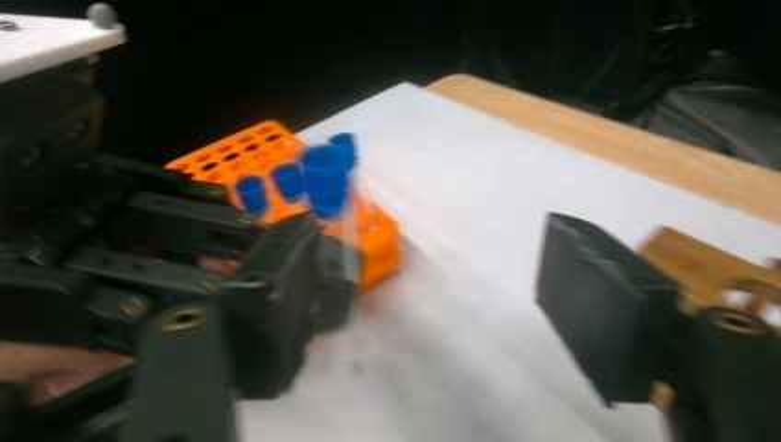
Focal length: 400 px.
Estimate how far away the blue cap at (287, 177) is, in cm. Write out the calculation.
Real size ≈ 2.1 cm
Endpoints: (282, 164), (297, 199)
Size in pixels = √((297 − 282)² + (199 − 164)²) = 38 px
Distance = focal length × real size ÷ size in pixels = 400 × 2.1 ÷ 38 = 22.1 cm
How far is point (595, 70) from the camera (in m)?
1.354
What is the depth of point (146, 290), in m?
0.120
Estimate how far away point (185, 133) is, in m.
0.943
